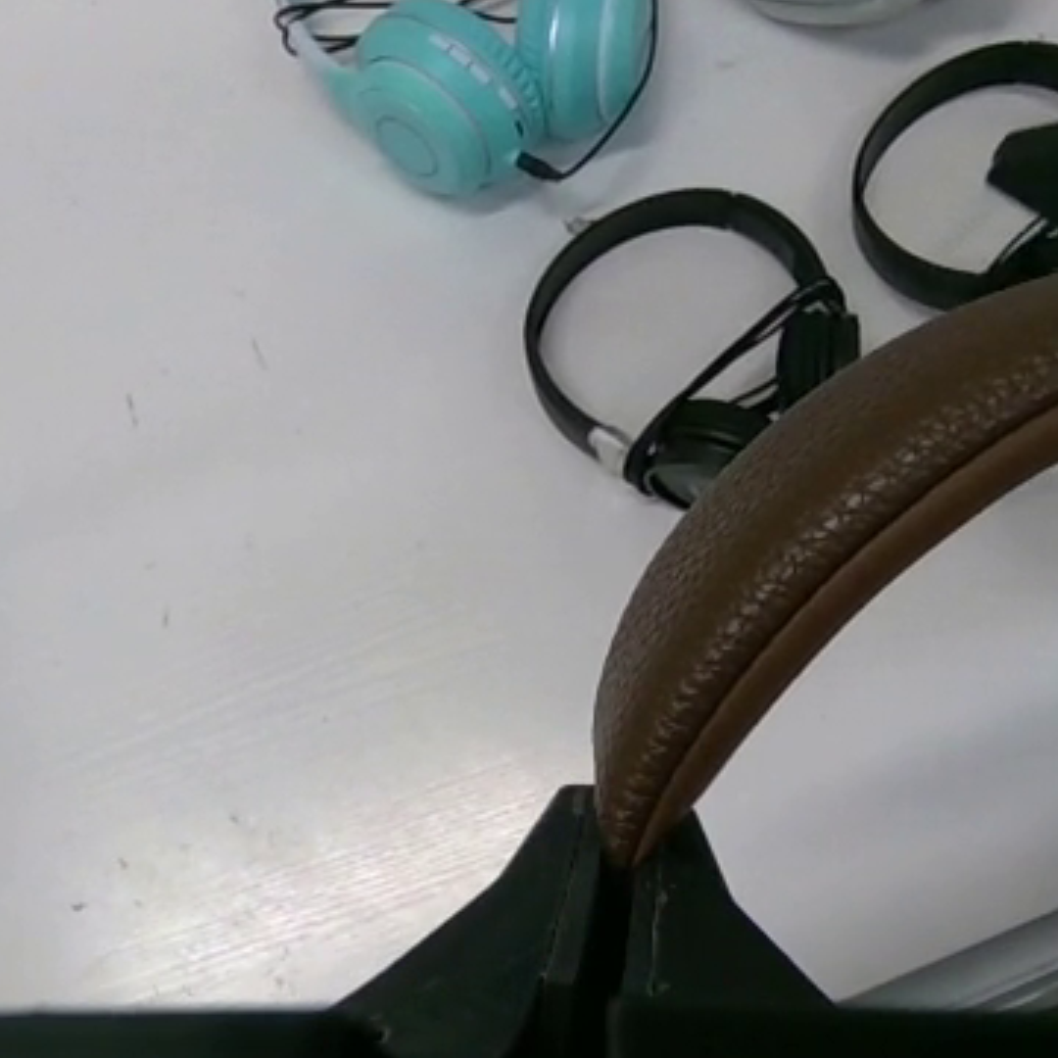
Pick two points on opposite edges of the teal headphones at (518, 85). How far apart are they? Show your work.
Real span ≈ 14.5 cm
Opposite edges: (324, 85), (642, 85)
Span in the image = 642 − 324 = 318 px
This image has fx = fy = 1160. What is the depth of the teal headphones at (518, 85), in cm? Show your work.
Depth = focal length × real span / span in the image = 1160 × 14.5 / 318 = 52.9 cm
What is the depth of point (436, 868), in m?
0.510
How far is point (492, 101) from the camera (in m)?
0.505
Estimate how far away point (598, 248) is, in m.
0.553
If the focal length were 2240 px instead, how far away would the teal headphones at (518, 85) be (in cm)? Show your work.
Depth = focal length × real span / span in the image = 2240 × 14.5 / 318 = 102.1 cm
